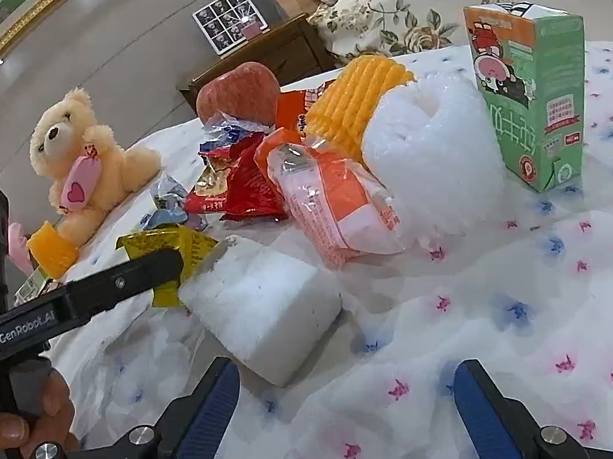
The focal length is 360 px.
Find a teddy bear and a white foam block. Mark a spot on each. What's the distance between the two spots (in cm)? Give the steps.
Teddy bear: at (78, 159), depth ≈ 38.5 cm
White foam block: at (266, 311), depth ≈ 14.1 cm
Offset across the image ≈ 37.6 cm
Depth offset = 38.5 - 14.1 = 24.4 cm
Distance = sqrt(offset across the image^2 + depth offset^2) = sqrt(37.6^2 + 24.4^2) = 44.8 cm
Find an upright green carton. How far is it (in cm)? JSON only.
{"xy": [535, 95], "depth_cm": 12.2}
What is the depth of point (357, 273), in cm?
17.3
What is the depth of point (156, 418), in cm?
16.8
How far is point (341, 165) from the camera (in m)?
0.175
